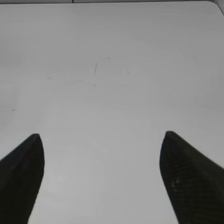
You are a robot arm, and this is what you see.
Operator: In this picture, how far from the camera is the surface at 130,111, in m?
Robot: Close to 0.400 meters.
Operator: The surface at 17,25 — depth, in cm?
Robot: It's roughly 55.0 centimeters from the lens.
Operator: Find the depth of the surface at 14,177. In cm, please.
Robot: 8.4 centimeters, roughly.
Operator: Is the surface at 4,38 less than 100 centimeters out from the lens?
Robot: yes
